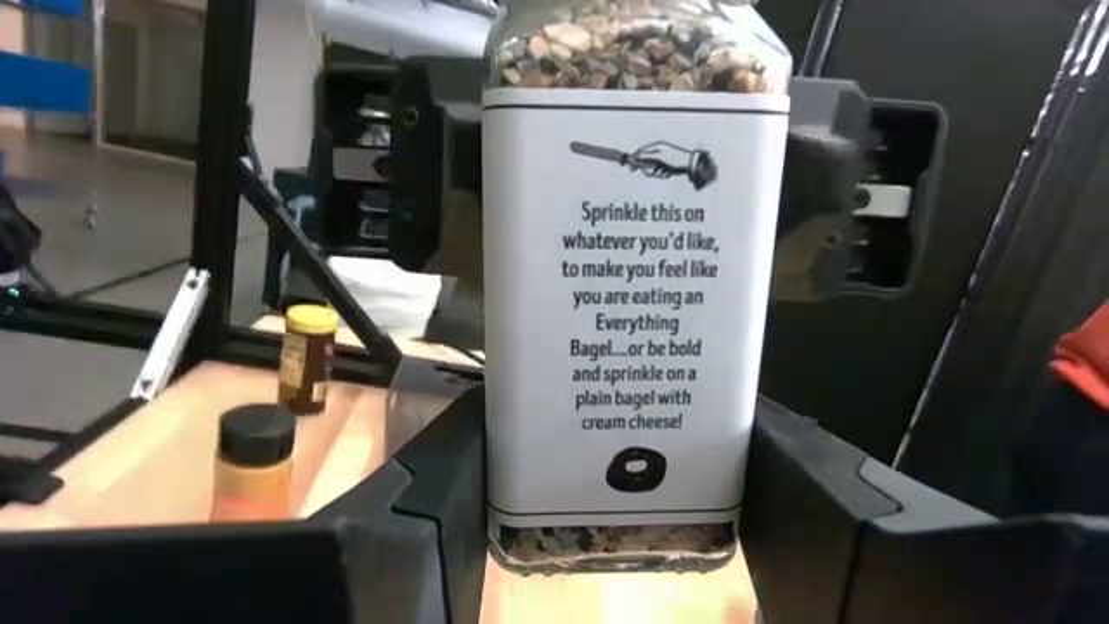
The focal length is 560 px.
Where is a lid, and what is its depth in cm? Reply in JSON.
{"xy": [255, 425], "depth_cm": 34.7}
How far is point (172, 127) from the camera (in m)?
4.18
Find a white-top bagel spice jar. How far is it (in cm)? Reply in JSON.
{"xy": [636, 101], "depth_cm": 7.1}
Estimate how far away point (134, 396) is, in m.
0.54
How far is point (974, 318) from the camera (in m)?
1.37
